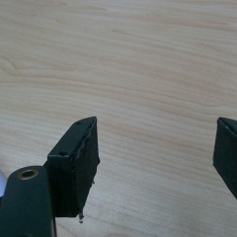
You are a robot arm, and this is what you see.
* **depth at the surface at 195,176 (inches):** 5.7
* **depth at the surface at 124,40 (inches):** 10.4
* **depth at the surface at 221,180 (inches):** 5.6
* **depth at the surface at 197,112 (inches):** 7.2
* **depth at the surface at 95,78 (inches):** 8.9
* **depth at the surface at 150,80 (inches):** 8.4
